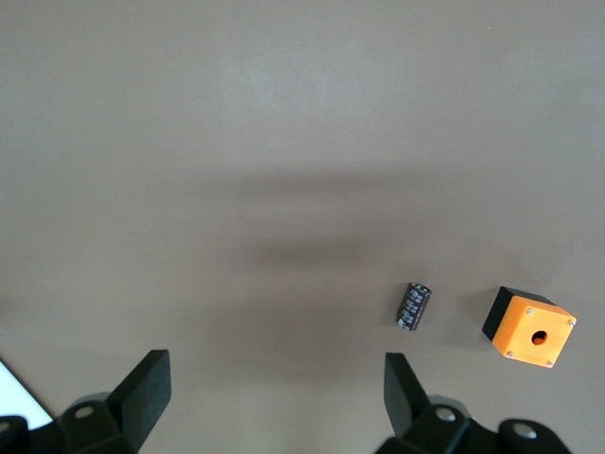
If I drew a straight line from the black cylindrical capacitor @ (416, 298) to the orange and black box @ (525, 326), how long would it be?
Approximately 14.0cm
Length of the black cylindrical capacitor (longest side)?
Approximately 6.6cm
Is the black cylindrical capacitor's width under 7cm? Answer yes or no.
Yes
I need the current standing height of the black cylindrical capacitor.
Approximately 2.7cm
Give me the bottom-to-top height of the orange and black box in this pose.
Approximately 6.4cm
